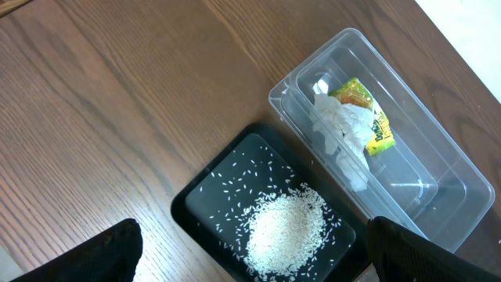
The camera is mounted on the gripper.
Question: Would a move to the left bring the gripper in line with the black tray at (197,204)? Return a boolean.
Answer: True

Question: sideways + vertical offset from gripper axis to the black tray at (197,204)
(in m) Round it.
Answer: Move the gripper 0.08 m left and 0.19 m down.

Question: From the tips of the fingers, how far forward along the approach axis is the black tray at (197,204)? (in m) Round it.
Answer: About 0.24 m, forward only.

